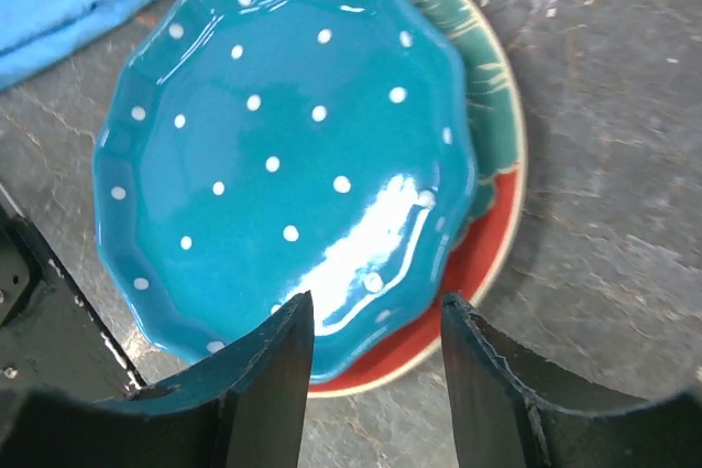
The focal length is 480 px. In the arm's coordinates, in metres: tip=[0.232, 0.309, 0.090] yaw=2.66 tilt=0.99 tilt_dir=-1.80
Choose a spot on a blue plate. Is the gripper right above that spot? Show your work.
Blue plate: at (285, 162)
Going straight down, the gripper lands at: (415, 297)
Gap right in the picture: about -0.068 m
Gap up in the picture: about 0.063 m
Picture right, in the arm's axes = (cos(yaw), sin(yaw)) = (cos(2.66), sin(2.66)) = (-0.886, 0.463)
Picture up, in the arm's axes = (-sin(yaw), cos(yaw)) = (-0.463, -0.886)
Move = gap right * picture right + gap up * picture up = -0.068 * (-0.886, 0.463) + 0.063 * (-0.463, -0.886) = (0.031, -0.087) m
Target = tip + move = (0.232, 0.309) + (0.031, -0.087) = (0.263, 0.222) m
Distance to move = sqrt(0.031^2 + (-0.087)^2) = 0.092 m
Lined up (within 0.02 m)? 0.092 >= 0.02, so no
